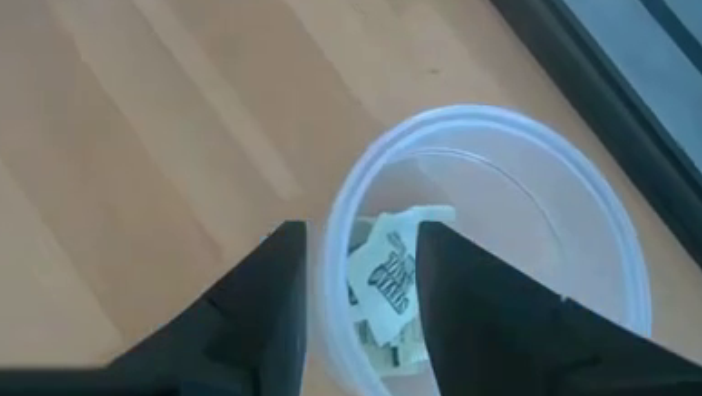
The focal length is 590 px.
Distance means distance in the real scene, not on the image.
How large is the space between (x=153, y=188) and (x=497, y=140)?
5.26 inches

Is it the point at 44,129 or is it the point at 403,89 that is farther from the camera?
the point at 403,89

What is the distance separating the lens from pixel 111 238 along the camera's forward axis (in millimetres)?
223

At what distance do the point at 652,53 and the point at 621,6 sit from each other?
0.15 metres

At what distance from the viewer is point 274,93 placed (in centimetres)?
26.0

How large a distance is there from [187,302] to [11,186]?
0.08 metres

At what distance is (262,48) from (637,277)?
0.570ft

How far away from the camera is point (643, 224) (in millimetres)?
315

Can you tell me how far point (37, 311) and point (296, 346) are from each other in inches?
6.56

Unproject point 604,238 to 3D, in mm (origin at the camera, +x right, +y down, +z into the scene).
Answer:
(83, 13, 202)

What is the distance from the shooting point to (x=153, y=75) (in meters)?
0.24

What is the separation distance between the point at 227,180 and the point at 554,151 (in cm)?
12.7

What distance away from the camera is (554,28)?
0.31 m

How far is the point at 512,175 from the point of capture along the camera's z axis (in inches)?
8.24

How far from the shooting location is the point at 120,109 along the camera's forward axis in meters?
0.23

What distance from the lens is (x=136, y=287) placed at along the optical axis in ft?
0.73

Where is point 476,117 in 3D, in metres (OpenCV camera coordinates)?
(0.040, -0.026, 0.194)

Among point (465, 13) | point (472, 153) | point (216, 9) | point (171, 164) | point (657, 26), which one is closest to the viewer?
point (472, 153)

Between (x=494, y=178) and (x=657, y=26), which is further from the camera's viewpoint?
(x=657, y=26)

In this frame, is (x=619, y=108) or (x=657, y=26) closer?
(x=619, y=108)

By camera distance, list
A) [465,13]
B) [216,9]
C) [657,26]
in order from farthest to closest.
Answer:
[657,26], [465,13], [216,9]

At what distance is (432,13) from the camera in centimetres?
30.1

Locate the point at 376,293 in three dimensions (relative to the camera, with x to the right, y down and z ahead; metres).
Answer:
(0.008, 0.032, 0.208)
